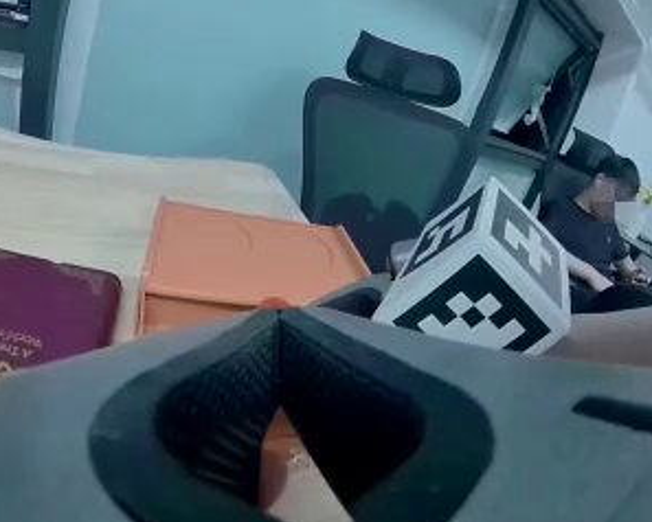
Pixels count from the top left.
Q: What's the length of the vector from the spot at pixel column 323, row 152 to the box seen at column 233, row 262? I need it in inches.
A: 21.0 in
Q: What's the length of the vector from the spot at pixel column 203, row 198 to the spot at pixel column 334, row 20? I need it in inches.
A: 30.8 in
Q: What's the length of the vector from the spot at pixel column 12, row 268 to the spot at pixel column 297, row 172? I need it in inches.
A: 41.6 in
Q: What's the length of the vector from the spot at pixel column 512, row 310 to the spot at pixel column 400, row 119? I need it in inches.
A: 31.4 in
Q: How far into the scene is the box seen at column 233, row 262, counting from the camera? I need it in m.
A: 0.343 m
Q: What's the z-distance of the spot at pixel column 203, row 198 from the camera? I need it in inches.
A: 21.1 in
